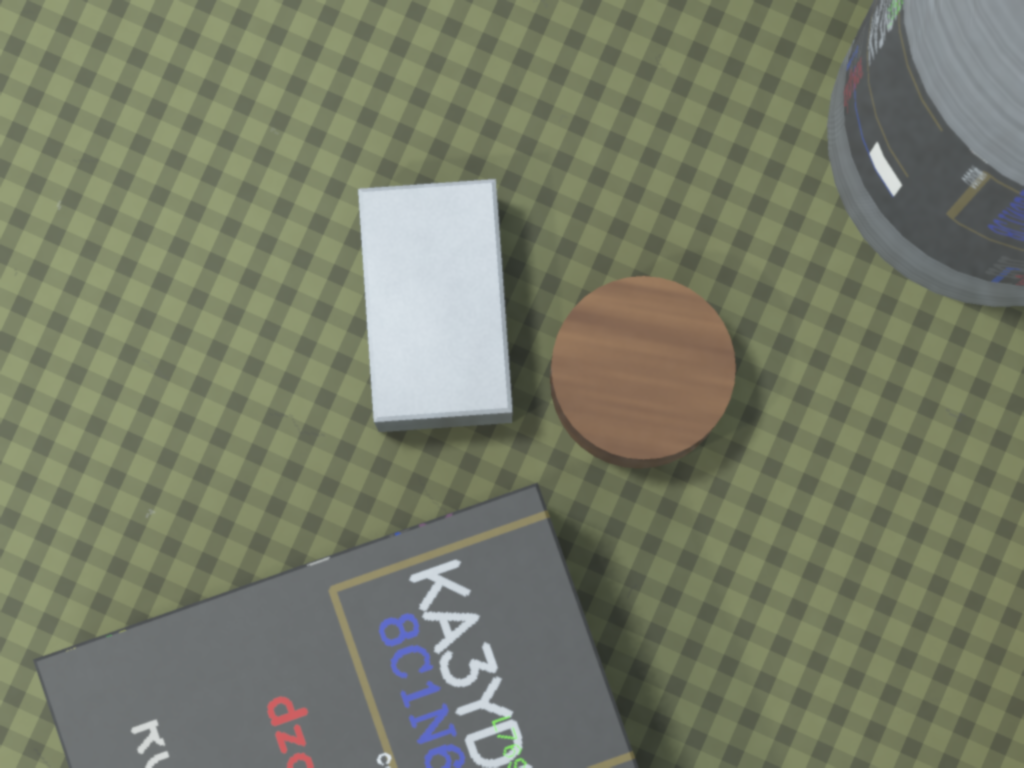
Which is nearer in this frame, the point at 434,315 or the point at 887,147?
the point at 887,147

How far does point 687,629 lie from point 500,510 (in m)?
0.082

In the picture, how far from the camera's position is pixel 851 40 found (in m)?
0.808

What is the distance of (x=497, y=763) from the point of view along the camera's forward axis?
72.7cm

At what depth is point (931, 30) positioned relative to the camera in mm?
622

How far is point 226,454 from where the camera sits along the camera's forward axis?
0.797m

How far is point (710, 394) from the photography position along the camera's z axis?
76.9cm

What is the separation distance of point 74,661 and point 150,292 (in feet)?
0.369

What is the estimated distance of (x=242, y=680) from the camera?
0.729 m

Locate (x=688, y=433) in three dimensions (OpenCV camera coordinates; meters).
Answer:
(0.042, 0.012, 0.768)

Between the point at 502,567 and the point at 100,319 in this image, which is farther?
the point at 100,319

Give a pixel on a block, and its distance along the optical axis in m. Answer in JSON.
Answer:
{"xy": [435, 305], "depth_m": 0.770}

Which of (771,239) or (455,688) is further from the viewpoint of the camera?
(771,239)

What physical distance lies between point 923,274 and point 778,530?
73 mm

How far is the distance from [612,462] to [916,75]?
172mm

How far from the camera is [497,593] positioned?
2.398ft

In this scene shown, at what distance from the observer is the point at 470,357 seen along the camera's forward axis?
0.769 metres

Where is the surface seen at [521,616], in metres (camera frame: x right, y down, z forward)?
(0.002, 0.053, 0.730)
